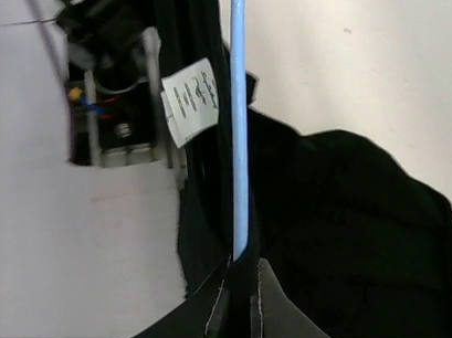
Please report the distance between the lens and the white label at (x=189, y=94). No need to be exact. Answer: About 20 centimetres.
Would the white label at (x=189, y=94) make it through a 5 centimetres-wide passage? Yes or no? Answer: Yes.
